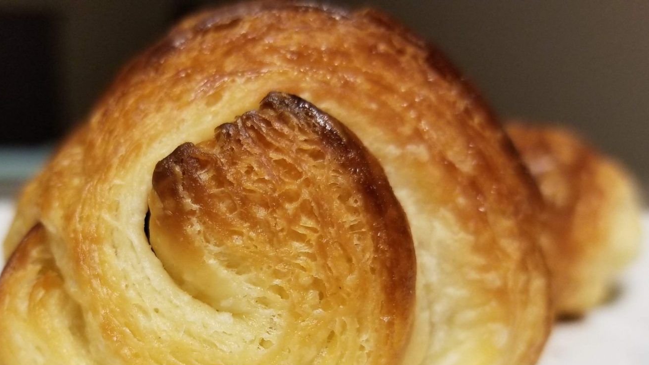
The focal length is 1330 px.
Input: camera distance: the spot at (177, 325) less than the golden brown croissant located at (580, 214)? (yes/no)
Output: yes
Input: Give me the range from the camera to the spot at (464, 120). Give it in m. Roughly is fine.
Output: 0.26
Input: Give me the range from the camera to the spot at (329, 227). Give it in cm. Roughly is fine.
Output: 23
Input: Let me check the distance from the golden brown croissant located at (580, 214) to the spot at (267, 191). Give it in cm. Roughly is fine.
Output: 13
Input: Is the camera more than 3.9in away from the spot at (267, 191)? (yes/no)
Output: yes
